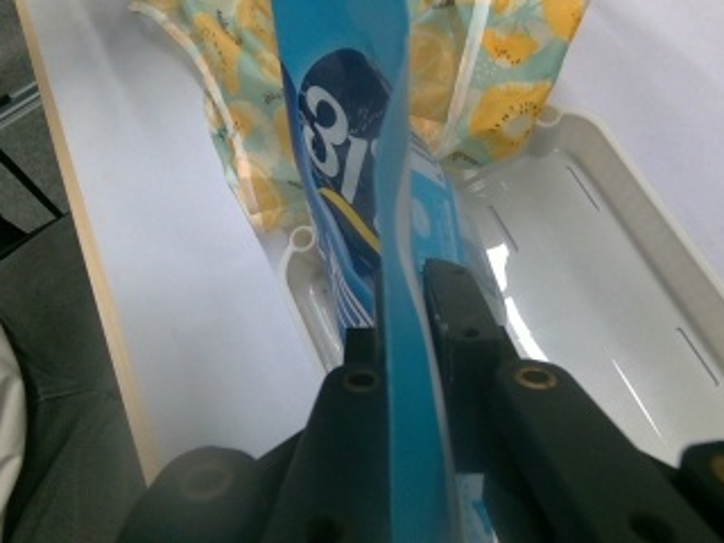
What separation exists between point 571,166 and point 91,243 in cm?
34.9

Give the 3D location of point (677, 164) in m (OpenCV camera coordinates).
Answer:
(0.196, -0.067, 0.298)

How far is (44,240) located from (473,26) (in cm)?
49.4

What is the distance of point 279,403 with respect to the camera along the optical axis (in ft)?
1.010

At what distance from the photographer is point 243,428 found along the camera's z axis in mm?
309

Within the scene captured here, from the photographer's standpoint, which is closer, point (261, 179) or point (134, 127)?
point (261, 179)

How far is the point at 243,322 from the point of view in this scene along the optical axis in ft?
1.078

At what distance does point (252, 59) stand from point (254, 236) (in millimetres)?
124

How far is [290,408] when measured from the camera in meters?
0.305

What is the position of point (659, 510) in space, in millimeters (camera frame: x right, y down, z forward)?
(30, 24, 48)

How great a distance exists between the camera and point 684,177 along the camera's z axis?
0.967ft

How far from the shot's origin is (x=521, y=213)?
30.7 centimetres

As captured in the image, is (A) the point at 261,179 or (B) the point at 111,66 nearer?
(A) the point at 261,179

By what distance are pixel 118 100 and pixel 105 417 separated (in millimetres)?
283

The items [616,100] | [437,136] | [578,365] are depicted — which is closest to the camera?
[437,136]

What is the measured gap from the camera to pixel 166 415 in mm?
324

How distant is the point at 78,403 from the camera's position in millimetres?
467
